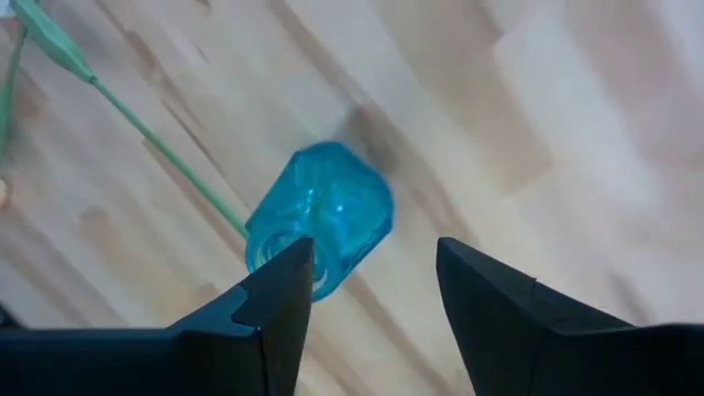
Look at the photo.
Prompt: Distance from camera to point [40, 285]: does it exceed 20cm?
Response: yes

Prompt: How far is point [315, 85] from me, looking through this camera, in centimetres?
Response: 26.4cm

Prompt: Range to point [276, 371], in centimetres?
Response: 6.7cm

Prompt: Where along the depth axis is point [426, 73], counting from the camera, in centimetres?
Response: 24.5cm

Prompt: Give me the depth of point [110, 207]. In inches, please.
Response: 13.5in

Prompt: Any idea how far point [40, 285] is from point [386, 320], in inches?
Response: 15.6in

